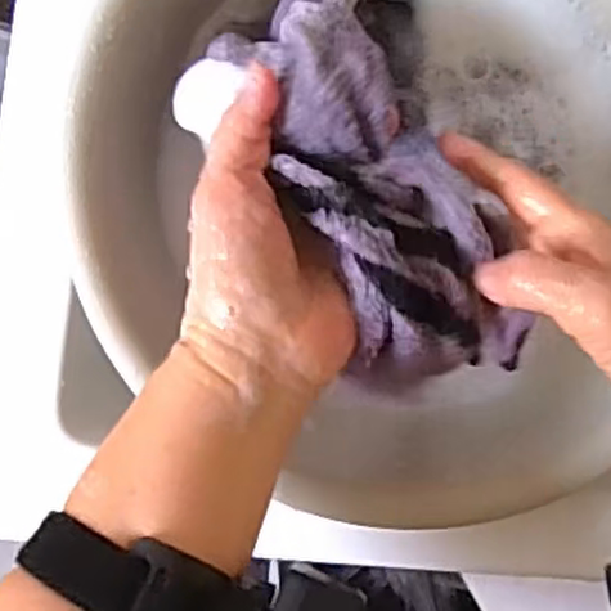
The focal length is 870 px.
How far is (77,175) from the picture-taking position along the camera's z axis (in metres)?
0.383

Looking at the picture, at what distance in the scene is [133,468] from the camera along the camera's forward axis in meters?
0.302

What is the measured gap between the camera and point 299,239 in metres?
0.351

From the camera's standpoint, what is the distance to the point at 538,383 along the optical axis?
459 millimetres

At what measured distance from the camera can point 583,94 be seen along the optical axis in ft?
1.517

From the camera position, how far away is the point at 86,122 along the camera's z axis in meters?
0.379

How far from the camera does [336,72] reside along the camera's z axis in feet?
1.110

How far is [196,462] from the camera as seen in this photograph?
30.5 cm

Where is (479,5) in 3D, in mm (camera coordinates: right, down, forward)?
(97, -167, 463)

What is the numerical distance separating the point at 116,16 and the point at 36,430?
189 millimetres

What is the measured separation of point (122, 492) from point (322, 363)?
86 mm

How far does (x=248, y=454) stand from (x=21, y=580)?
79 mm

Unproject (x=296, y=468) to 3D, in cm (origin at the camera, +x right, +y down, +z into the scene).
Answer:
(-0.3, 7.5, 43.6)

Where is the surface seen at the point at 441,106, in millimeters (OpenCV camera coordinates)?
(75, -110, 468)

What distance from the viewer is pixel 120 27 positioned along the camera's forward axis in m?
0.378

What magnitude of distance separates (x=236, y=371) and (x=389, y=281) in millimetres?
68
